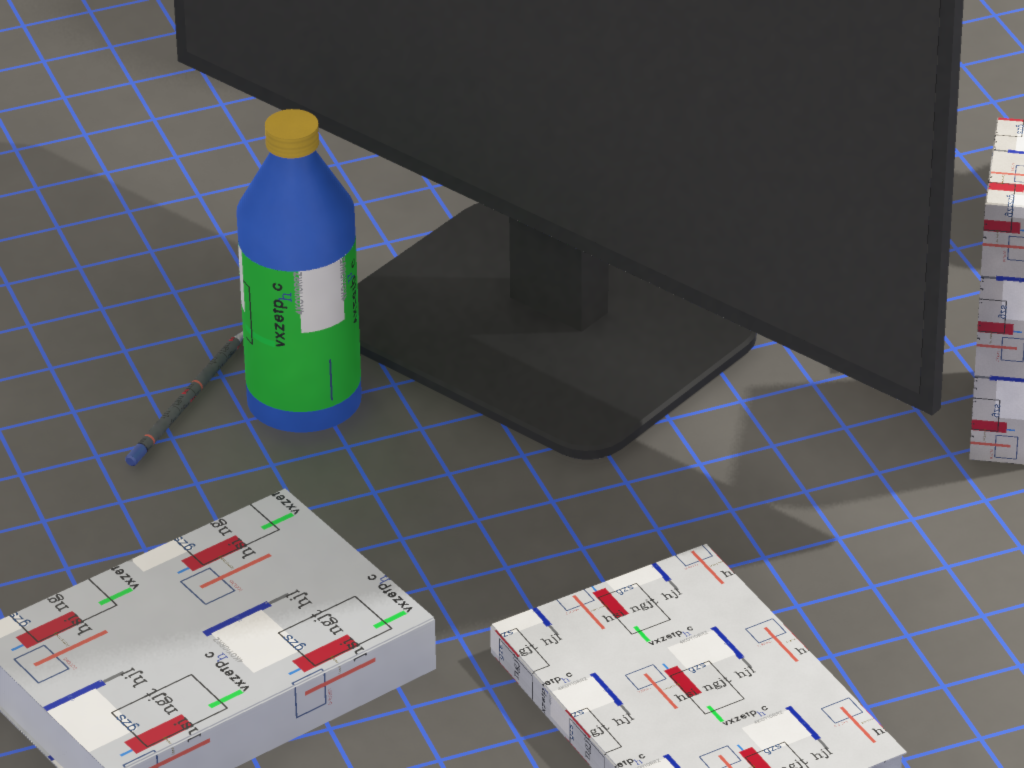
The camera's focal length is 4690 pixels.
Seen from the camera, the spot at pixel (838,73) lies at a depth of 2.51 metres.
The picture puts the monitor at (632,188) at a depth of 2.67 metres.
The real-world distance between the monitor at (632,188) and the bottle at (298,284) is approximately 0.20 metres.
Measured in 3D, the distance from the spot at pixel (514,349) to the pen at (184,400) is 0.20 metres.
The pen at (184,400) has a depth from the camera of 2.73 metres.
